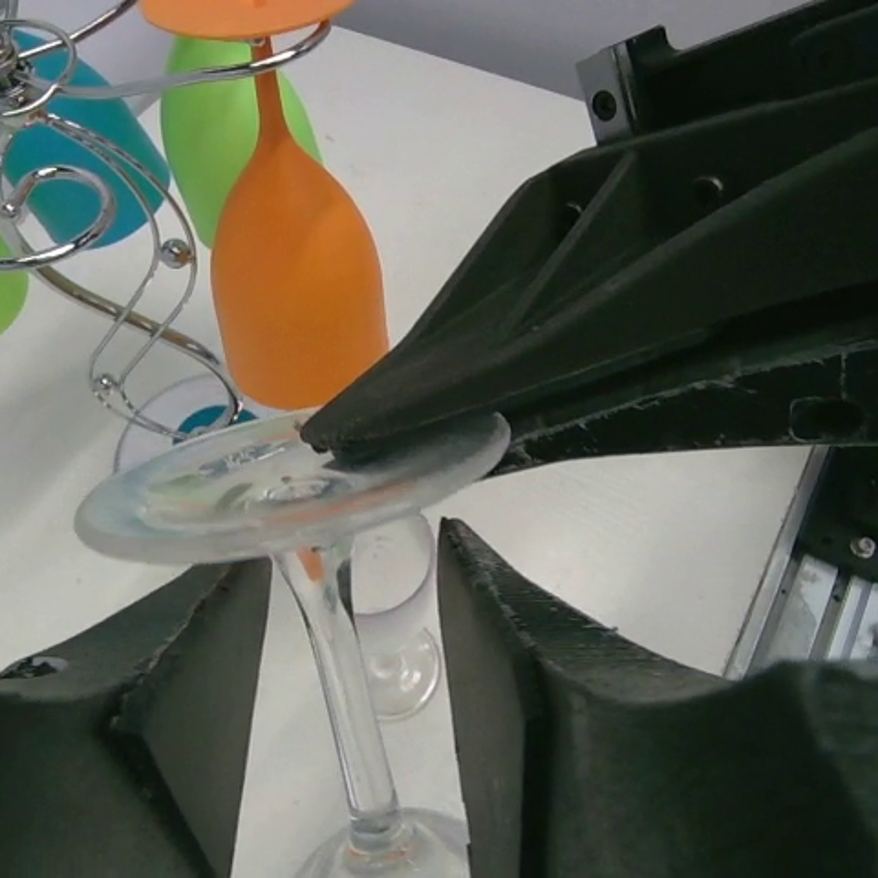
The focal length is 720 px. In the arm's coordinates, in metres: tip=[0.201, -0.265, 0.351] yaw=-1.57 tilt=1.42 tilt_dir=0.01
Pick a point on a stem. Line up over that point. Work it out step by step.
Stem: at (311, 571)
Going straight down, the gripper lands at: (356, 533)
Error right in the picture ≈ -0.005 m
Error up in the picture ≈ -0.019 m
Picture right, in the arm's axes = (cos(yaw), sin(yaw)) = (cos(-1.57), sin(-1.57)) = (0.001, -1.000)
Picture up, in the arm's axes = (-sin(yaw), cos(yaw)) = (1.000, 0.001)
Move = error right × picture right + error up × picture up = -0.005 × (0.001, -1.000) + (-0.019) × (1.000, 0.001) = (-0.019, 0.005) m
Goal = tip + move = (0.201, -0.265) + (-0.019, 0.005) = (0.182, -0.260) m
Length of the move = √((-0.019)² + 0.005²) = 0.01965 m
Lined up before the move (within 0.02 m)? 0.01965 < 0.02, so yes
